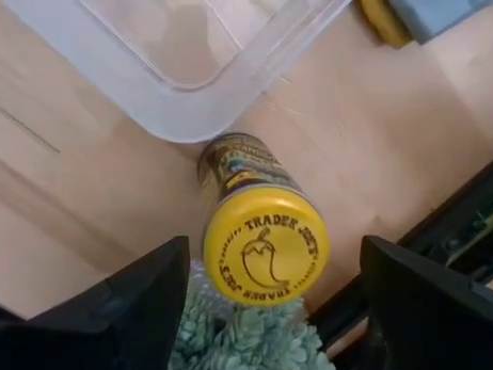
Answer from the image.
Query: Is the separation between the yellow-capped spice jar located at 260,240 and the tool tip below 0.32 inches? Reply YES or NO.
Result: NO
